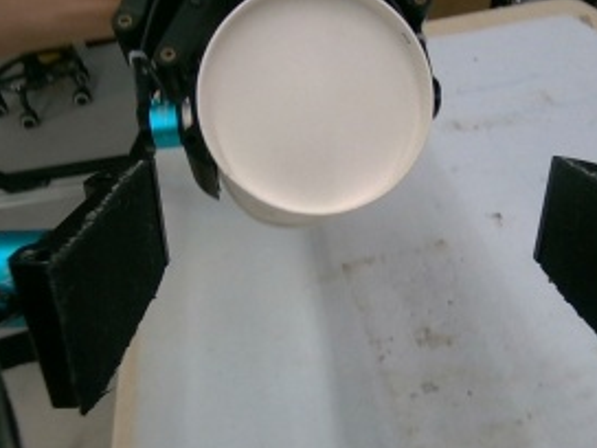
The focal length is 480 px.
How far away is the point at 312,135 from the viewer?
0.134 meters

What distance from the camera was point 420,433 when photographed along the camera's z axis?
0.799 ft

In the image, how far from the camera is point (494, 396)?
25.1cm

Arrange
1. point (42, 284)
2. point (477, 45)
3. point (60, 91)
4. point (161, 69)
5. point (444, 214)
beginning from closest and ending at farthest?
point (42, 284) → point (161, 69) → point (444, 214) → point (477, 45) → point (60, 91)

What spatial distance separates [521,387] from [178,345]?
0.655ft

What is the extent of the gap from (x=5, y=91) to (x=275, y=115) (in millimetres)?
2325

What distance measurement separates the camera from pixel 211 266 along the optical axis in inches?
13.63

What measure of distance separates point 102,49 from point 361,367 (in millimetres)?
2393

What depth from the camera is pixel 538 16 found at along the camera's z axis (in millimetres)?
592

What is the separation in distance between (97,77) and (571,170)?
222.8 centimetres

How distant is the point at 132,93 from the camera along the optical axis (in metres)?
1.891

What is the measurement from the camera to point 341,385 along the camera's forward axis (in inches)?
10.54

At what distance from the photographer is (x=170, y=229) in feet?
1.249

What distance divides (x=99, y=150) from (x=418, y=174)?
4.770 ft

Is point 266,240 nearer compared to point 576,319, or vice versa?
point 576,319

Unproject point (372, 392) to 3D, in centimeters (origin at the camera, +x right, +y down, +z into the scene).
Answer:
(4.0, 9.2, 26.2)

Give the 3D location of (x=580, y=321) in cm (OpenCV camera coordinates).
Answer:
(16.5, 5.7, 27.5)

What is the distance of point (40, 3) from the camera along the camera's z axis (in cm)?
30.1

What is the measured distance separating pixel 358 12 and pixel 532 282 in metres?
0.235

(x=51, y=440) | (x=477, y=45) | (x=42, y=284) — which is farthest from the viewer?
(x=477, y=45)

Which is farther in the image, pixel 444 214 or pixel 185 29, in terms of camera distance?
pixel 444 214

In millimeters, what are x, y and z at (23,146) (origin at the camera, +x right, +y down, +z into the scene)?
(-970, -276, 1697)

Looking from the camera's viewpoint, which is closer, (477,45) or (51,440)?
(51,440)
